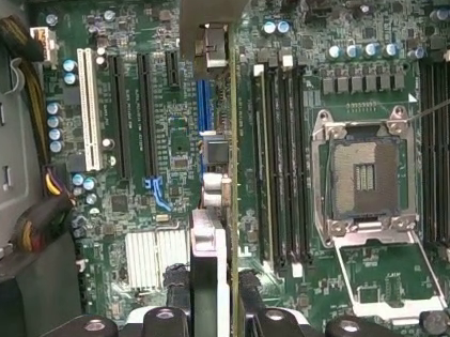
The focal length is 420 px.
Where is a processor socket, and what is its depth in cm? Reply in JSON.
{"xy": [363, 174], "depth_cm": 31.0}
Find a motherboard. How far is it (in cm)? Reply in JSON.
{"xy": [124, 205], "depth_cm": 31.2}
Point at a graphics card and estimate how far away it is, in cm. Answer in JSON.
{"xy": [208, 248], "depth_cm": 13.4}
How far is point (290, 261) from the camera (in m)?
0.306
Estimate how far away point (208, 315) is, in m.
0.128
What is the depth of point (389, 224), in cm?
31.0
